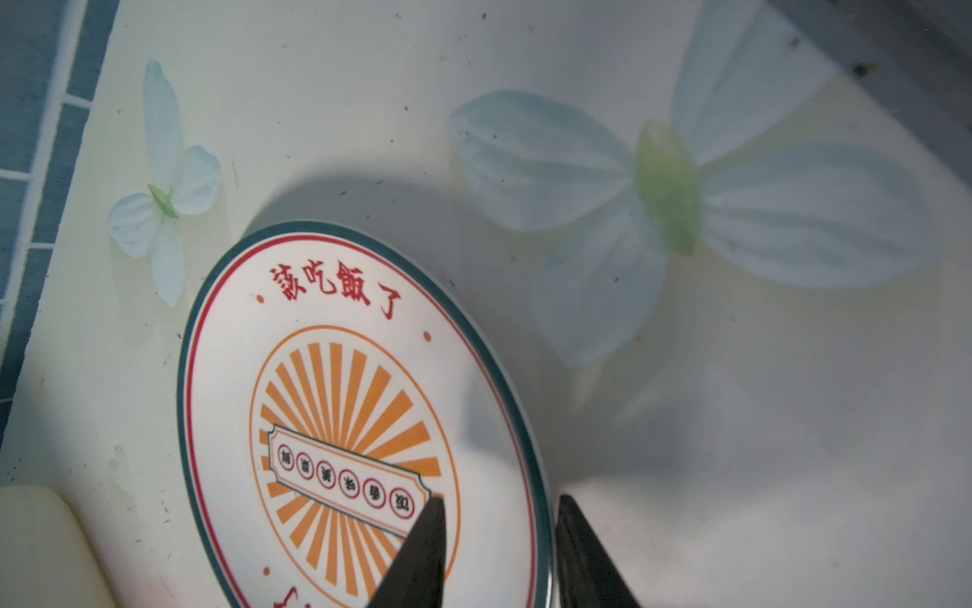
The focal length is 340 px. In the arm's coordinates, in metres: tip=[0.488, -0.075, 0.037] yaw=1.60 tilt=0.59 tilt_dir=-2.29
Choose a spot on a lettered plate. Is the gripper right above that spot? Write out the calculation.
Lettered plate: at (349, 408)
Going straight down, the gripper lands at: (507, 490)
Error right in the image ≈ -0.065 m
Error up in the image ≈ 0.015 m
Image right, in the arm's axes = (cos(yaw), sin(yaw)) = (cos(1.60), sin(1.60)) = (-0.029, 1.000)
Image up, in the arm's axes = (-sin(yaw), cos(yaw)) = (-1.000, -0.029)
Move = error right × image right + error up × image up = -0.065 × (-0.029, 1.000) + 0.015 × (-1.000, -0.029) = (-0.013, -0.065) m
Goal = tip + move = (0.488, -0.075) + (-0.013, -0.065) = (0.475, -0.140) m
Distance to move = √((-0.013)² + (-0.065)²) = 0.066 m
Lined up (within 0.02 m)? 0.066 ≥ 0.02, so no
